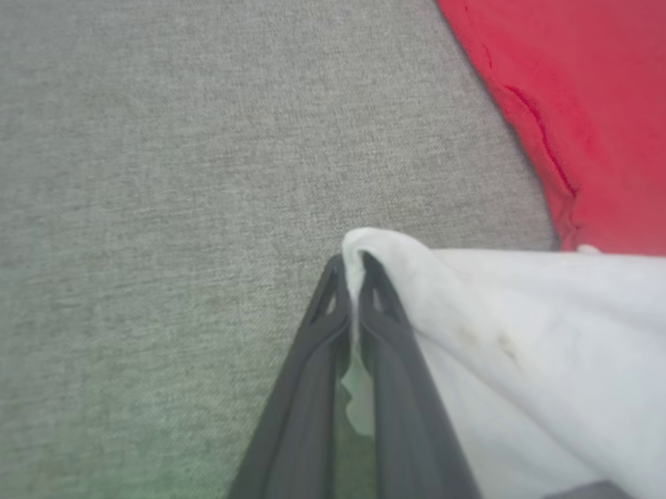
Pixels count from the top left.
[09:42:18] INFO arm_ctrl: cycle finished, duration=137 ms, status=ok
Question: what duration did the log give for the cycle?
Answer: 137 ms

Question: Tell me whether the spot at pixel (611, 20) is closer to the camera than the garment at (647, 129). True or false?
Answer: false

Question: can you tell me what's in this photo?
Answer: a dark gripper is pinching the corner of a white cloth above a grey woven surface, with a piece of red fabric lying at the upper right.

Question: Checking: how far is the spot at pixel (92, 309) from my camera right now, in centimeters?
Answer: 10.5 centimetres

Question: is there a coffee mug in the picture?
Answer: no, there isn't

Question: Which of the two, the spot at pixel (207, 289) or the spot at pixel (272, 54), is further from the camera?
Answer: the spot at pixel (272, 54)

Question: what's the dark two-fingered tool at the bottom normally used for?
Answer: gripping and picking things up

